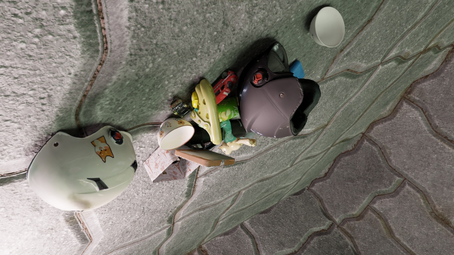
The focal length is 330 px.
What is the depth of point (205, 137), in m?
1.074
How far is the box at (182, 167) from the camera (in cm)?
108.5
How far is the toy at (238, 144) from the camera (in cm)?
128.5
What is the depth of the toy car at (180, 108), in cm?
92.0
